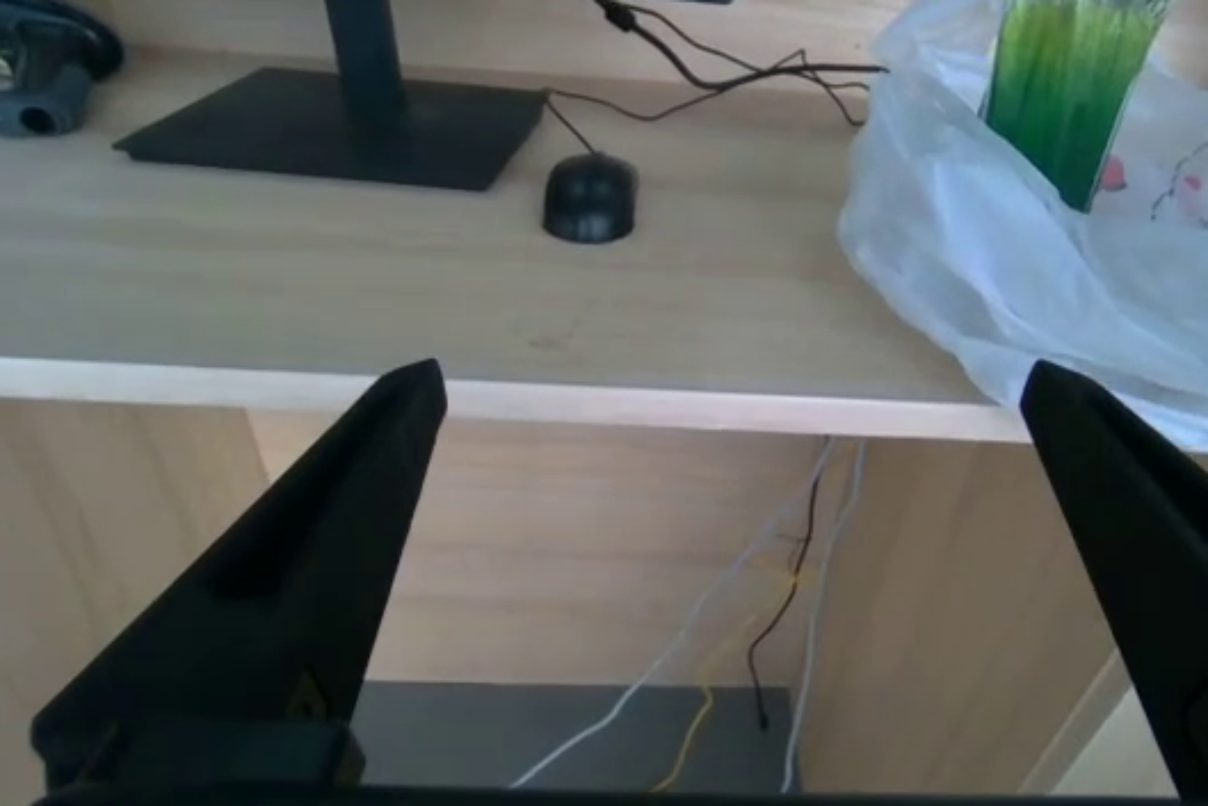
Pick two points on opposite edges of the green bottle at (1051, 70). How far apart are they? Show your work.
True span ≈ 5.8 cm
Edges: (994, 48), (1123, 99)
Span in the image = √((1123 − 994)² + (99 − 48)²) = 139 px
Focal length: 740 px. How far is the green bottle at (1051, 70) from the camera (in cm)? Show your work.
Distance = focal length × true span ÷ span in the image = 740 × 5.8 ÷ 139 = 30.9 cm
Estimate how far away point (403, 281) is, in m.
0.35
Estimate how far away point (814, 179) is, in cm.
51.0
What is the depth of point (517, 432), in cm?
87.7
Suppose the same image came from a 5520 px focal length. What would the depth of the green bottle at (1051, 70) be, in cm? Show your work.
Distance = focal length × true span ÷ span in the image = 5520 × 5.8 ÷ 139 = 230.3 cm
